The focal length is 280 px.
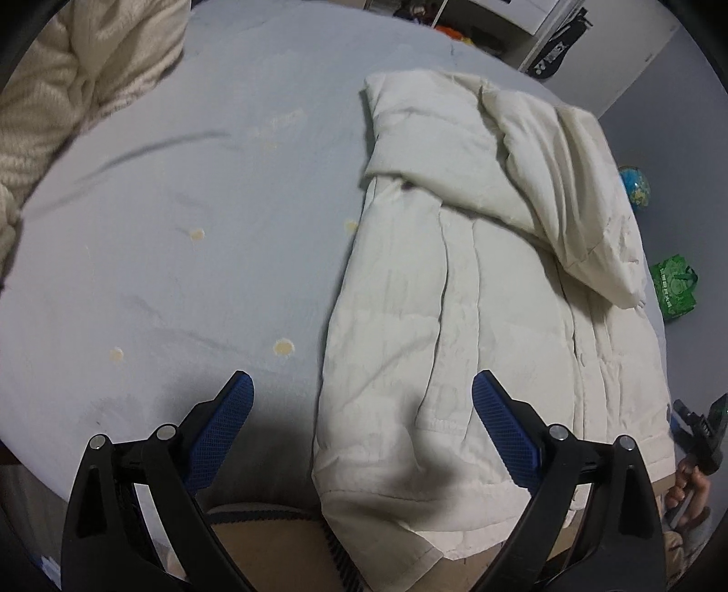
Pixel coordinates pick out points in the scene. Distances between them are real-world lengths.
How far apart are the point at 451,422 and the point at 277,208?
0.20 metres

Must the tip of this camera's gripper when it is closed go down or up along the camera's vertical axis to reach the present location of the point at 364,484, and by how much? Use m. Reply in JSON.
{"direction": "down", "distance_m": 0.067}

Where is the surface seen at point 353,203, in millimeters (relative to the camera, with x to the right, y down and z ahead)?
(-8, -81, 229)

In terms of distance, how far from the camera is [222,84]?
25.8 centimetres

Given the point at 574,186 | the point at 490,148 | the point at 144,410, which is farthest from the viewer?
the point at 490,148

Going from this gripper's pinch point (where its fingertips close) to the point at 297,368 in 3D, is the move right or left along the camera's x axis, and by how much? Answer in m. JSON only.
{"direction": "left", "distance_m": 0.042}

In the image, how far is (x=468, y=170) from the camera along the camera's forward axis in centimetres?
22.9

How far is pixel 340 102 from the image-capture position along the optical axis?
11.25 inches

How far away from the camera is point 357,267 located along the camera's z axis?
0.19 m

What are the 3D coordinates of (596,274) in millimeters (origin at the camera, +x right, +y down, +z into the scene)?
(224, -23, 197)

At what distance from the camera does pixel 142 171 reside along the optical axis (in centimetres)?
18.7

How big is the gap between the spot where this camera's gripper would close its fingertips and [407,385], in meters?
0.04

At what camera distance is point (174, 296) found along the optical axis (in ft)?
0.54

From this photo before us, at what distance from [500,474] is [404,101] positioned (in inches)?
13.59

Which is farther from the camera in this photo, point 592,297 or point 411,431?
point 592,297

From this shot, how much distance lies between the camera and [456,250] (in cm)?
20.1

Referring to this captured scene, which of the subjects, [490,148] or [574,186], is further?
[490,148]

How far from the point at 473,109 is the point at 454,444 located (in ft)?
1.18

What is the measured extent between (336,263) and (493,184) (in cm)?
16.8

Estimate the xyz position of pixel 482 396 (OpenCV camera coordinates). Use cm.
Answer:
(4.8, 3.9, 10.0)

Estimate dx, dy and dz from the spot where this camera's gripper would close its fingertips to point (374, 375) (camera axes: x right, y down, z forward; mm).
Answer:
(7, 10, 26)

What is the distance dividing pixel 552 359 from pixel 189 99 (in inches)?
18.95

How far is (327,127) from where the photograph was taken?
260 millimetres

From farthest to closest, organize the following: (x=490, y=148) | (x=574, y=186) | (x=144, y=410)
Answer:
(x=490, y=148) > (x=574, y=186) > (x=144, y=410)

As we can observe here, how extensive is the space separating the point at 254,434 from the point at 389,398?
87 millimetres

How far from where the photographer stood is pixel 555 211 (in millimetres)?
216

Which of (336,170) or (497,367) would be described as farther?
(336,170)
